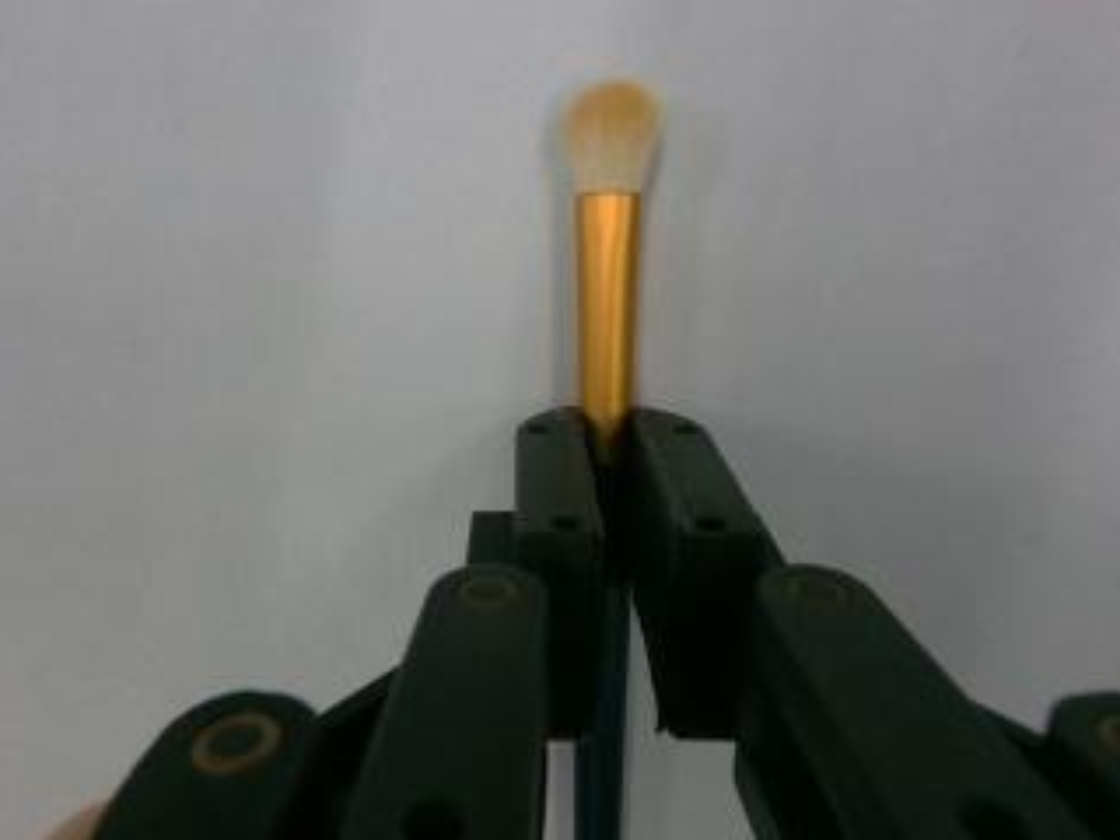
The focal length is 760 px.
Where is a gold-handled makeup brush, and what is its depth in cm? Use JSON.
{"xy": [610, 113], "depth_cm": 9.8}
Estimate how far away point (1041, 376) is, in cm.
10.5
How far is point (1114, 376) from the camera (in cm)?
10.5
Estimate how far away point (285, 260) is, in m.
0.104
